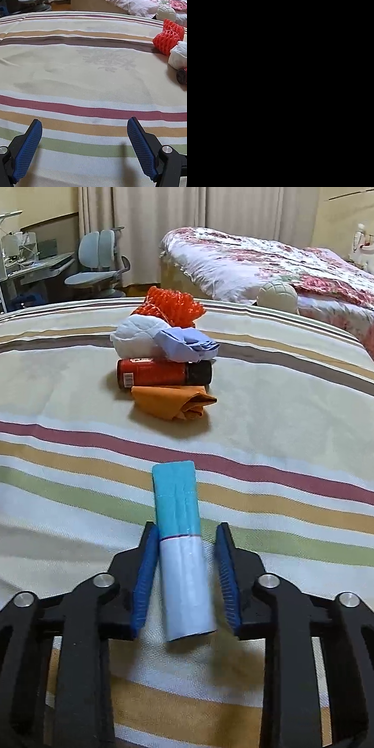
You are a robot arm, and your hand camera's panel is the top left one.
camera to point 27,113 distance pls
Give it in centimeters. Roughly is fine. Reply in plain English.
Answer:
In this image, the depth of point 27,113 is roughly 14 centimeters.
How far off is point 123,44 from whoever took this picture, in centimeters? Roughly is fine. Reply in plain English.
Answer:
Point 123,44 lies at roughly 24 centimeters from the camera.
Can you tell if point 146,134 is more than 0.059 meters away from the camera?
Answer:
Yep
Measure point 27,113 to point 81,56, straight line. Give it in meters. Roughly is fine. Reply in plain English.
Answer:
Measured point to point, point 27,113 and point 81,56 are 0.12 meters apart.
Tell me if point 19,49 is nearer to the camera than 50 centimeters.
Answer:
Yep
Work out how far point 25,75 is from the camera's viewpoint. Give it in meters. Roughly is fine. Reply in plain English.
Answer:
Seen from the camera, point 25,75 lies at a depth of 0.18 meters.
